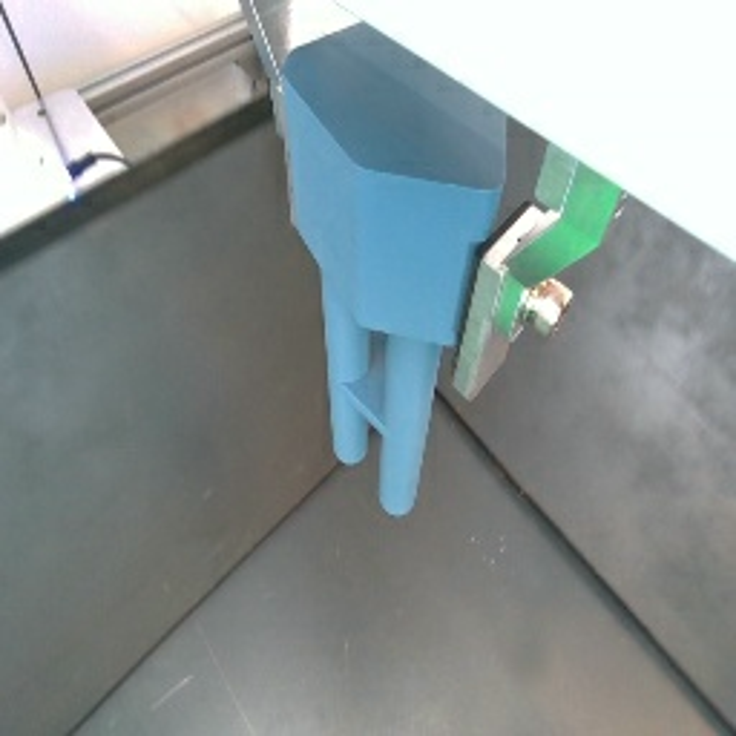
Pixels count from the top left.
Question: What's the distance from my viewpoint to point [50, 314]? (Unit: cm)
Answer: 27.2

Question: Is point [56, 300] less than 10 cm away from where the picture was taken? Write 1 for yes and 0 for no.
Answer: 0

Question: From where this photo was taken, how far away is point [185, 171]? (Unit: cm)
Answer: 30.5

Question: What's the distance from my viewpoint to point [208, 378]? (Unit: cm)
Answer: 32.4

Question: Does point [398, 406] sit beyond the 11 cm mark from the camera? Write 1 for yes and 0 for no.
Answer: 1

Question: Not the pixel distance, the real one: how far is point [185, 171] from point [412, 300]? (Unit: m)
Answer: 0.228

